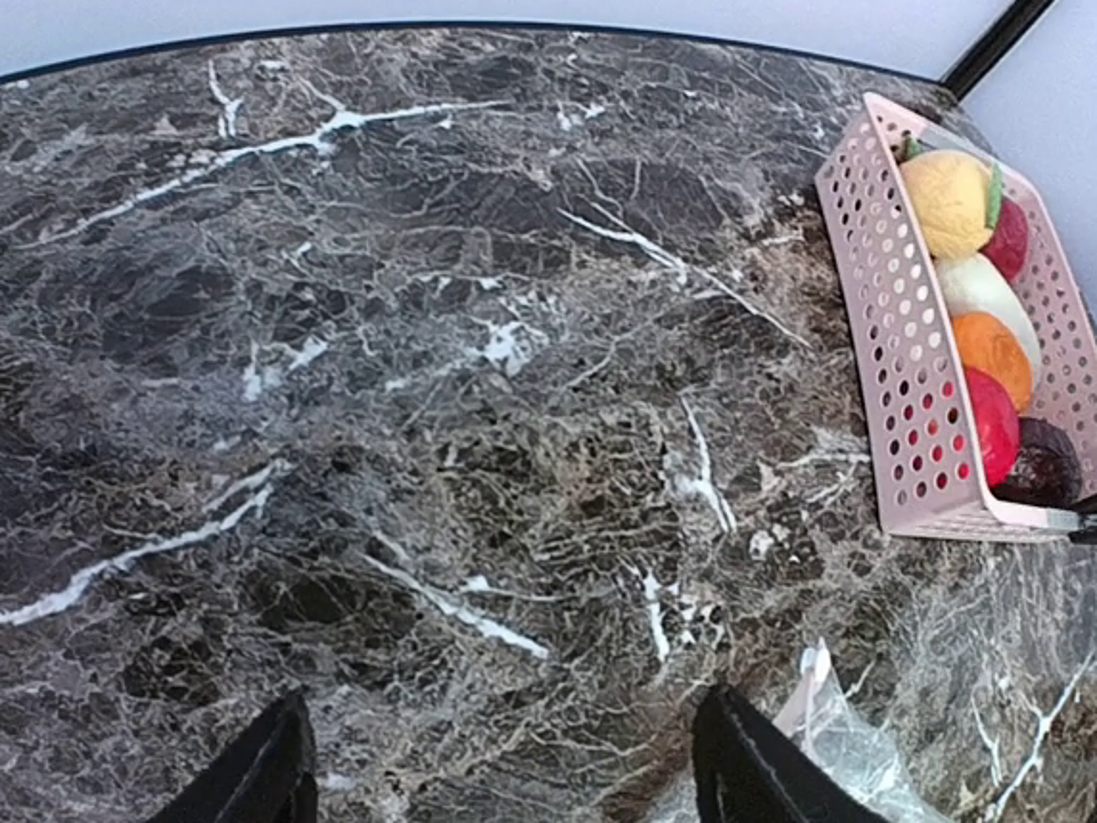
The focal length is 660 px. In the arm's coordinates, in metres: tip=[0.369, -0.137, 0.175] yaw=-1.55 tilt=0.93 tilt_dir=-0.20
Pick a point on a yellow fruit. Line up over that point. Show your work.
Yellow fruit: at (944, 181)
Going straight down, the gripper lands at: (391, 702)
Offset right in the picture ≈ 0.333 m
Offset up in the picture ≈ 0.282 m
Picture right, in the arm's axes = (cos(yaw), sin(yaw)) = (cos(-1.55), sin(-1.55)) = (0.021, -1.000)
Picture up, in the arm's axes = (-sin(yaw), cos(yaw)) = (1.000, 0.021)
Move = offset right * picture right + offset up * picture up = 0.333 * (0.021, -1.000) + 0.282 * (1.000, 0.021) = (0.289, -0.327) m
Target = tip + move = (0.369, -0.137) + (0.289, -0.327) = (0.658, -0.464) m
Length of the move = sqrt(0.289^2 + (-0.327)^2) = 0.436 m
Already lined up (within 0.02 m)? 0.436 >= 0.02, so no
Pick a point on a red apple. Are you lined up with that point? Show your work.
Red apple: at (996, 415)
Going straight down, the gripper lands at: (391, 702)
Offset right in the picture ≈ 0.305 m
Offset up in the picture ≈ 0.115 m
Picture right, in the arm's axes = (cos(yaw), sin(yaw)) = (cos(-1.55), sin(-1.55)) = (0.021, -1.000)
Picture up, in the arm's axes = (-sin(yaw), cos(yaw)) = (1.000, 0.021)
Move = offset right * picture right + offset up * picture up = 0.305 * (0.021, -1.000) + 0.115 * (1.000, 0.021) = (0.121, -0.303) m
Target = tip + move = (0.369, -0.137) + (0.121, -0.303) = (0.490, -0.440) m
Length of the move = sqrt(0.121^2 + (-0.303)^2) = 0.326 m
Lined up (within 0.02 m)? 0.326 >= 0.02, so no
